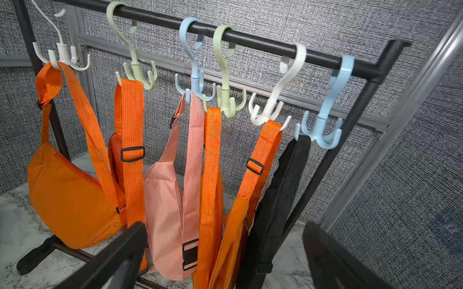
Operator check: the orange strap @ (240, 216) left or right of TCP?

right

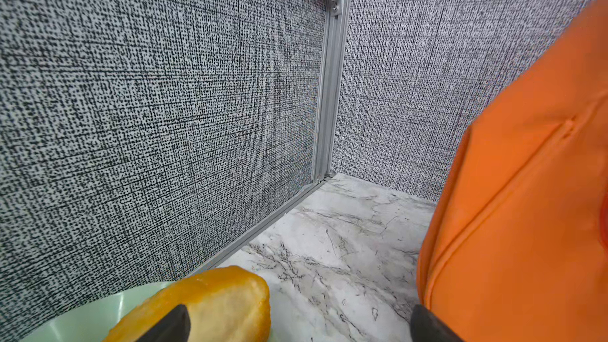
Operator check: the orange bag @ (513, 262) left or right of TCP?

right

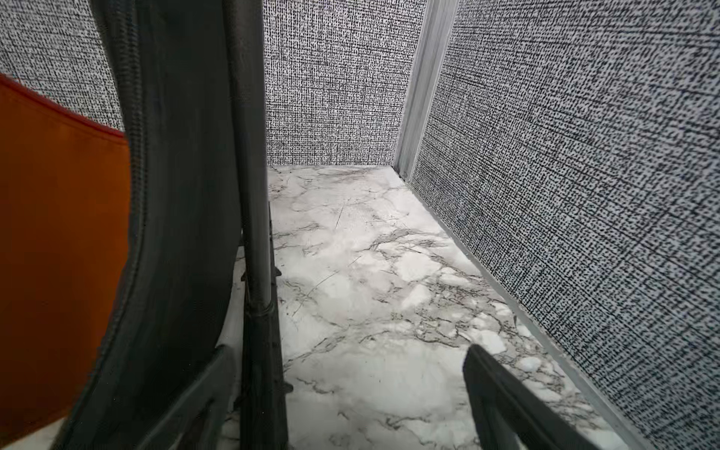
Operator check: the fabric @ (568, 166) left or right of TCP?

right

